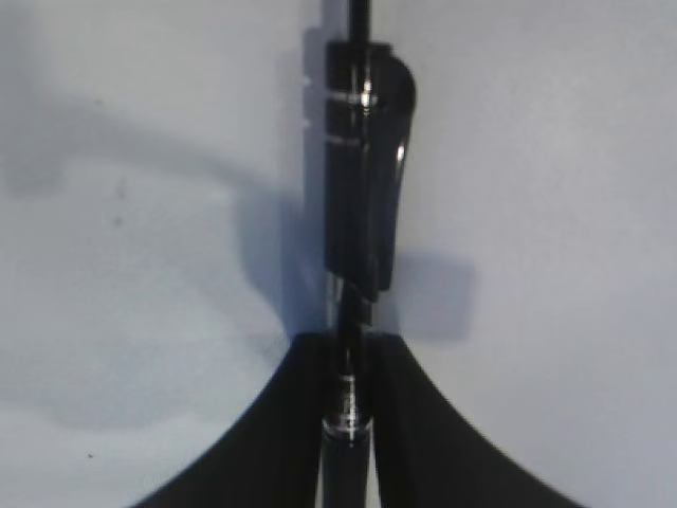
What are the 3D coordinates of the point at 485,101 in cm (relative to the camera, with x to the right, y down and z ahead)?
(2.8, -2.6, 9.9)

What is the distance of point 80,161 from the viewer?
9.9 centimetres

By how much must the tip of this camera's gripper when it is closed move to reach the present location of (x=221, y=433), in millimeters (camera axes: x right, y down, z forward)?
(-31, 16, 7)

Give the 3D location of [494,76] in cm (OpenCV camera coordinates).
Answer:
(2.9, -3.0, 9.8)

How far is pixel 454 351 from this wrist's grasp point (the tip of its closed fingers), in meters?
0.025

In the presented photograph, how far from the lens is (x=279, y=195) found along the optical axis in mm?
104

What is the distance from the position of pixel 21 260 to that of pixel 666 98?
0.131 m

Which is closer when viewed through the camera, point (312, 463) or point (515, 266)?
point (312, 463)

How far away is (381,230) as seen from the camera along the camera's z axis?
0.318 ft

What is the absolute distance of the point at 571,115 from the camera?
10.1 cm

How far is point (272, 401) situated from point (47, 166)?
6.1 centimetres

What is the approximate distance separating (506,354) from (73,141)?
0.338ft

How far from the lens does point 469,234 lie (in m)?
0.110

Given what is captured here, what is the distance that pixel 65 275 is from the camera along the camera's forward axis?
0.108 m

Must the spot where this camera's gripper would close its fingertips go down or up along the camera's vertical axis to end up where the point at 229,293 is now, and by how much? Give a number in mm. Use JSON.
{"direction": "up", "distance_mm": 19}

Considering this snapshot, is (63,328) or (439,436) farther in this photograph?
(63,328)

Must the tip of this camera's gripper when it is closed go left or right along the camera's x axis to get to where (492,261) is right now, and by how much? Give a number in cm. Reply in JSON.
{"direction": "right", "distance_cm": 3.1}

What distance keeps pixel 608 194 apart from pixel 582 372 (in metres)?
0.045

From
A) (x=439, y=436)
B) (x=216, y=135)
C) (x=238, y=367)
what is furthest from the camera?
(x=238, y=367)

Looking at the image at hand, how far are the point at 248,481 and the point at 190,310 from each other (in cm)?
5.3

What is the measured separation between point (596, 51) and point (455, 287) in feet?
0.176

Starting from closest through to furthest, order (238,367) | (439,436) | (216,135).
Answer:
(439,436), (216,135), (238,367)

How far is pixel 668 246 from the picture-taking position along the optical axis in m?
0.114

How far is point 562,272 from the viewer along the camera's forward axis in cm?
11.5

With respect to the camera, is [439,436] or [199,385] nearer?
[439,436]

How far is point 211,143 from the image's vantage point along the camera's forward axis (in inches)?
3.90

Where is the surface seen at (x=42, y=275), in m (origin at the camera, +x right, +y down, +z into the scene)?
(-0.061, 0.008, 0.108)
